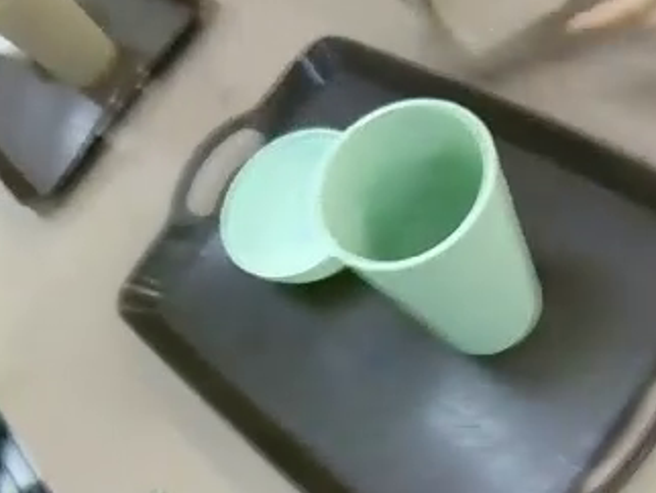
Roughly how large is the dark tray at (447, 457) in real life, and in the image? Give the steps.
Real size ~ 28.8 cm
Opposite edges: (282, 470), (548, 122)
Apparent size = sqrt((548 - 282)**2 + (470 - 122)**2) = 438 px
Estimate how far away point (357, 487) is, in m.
0.46
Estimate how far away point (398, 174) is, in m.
0.38
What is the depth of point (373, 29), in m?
0.59
